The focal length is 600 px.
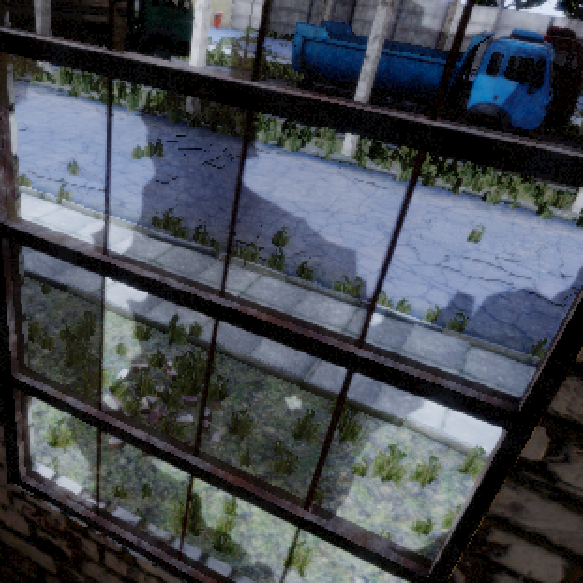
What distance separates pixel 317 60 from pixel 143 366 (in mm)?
17471

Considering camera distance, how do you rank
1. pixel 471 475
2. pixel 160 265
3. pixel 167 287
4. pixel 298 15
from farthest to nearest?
pixel 298 15
pixel 160 265
pixel 471 475
pixel 167 287

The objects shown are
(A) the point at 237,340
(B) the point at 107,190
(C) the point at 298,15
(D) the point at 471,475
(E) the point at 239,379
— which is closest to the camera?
(D) the point at 471,475

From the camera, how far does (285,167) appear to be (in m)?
18.8

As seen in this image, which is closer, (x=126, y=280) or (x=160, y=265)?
(x=126, y=280)

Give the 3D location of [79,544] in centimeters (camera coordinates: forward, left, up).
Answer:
(406, 156, -187)

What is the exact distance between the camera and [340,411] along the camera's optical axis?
8.58 metres

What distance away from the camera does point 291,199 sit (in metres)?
16.4

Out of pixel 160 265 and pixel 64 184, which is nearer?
pixel 160 265

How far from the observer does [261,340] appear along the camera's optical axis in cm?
1000

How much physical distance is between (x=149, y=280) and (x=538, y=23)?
44.5 m

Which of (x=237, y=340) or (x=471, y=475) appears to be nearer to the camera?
(x=471, y=475)

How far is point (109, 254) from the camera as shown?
309cm

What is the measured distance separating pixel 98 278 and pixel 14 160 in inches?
304

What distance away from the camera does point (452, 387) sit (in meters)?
2.61

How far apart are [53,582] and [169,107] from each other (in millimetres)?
20738

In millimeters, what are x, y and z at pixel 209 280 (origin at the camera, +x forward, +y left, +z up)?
(11524, 1635, 196)

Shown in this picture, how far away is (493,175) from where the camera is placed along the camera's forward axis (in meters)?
21.7

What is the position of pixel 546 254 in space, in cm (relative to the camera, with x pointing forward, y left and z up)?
(1587, -590, 78)

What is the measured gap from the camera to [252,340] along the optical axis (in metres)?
9.95

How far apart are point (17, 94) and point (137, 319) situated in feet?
51.6

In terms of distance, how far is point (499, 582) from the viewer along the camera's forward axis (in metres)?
2.83

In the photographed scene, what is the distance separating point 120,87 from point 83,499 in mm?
21466
